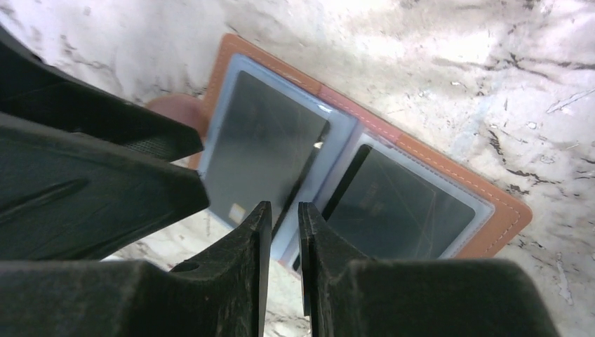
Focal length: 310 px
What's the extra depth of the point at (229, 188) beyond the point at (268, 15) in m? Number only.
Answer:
0.029
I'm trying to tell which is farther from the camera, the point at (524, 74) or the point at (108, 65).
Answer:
point at (108, 65)
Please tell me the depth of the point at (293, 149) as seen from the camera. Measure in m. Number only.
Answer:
0.150
